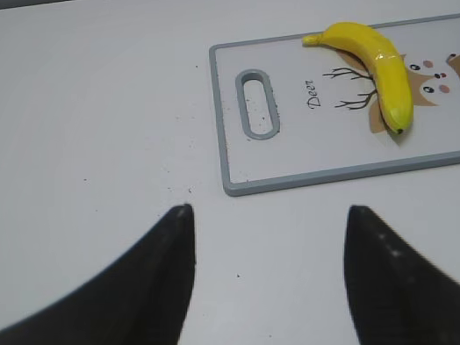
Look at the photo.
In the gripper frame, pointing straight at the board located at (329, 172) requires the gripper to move down.
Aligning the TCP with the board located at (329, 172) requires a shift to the right.
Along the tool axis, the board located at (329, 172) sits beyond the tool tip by 10.8 in.
